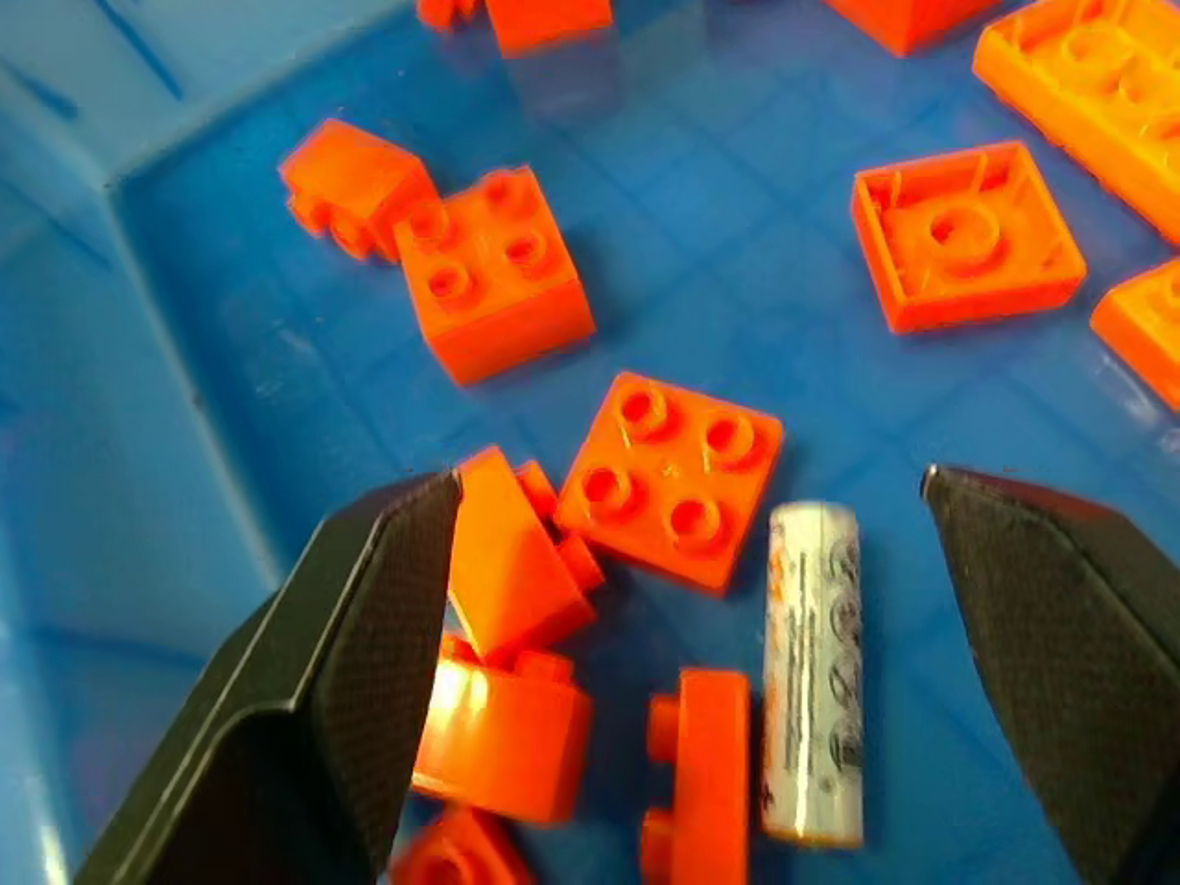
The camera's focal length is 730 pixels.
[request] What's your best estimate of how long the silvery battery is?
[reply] 4.8cm
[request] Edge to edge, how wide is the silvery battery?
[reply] 1.4cm
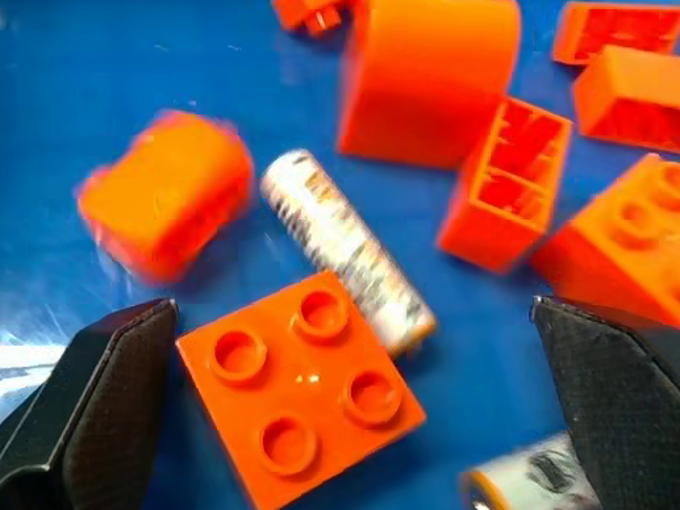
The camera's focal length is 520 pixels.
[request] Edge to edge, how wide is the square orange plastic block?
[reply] 3.2cm
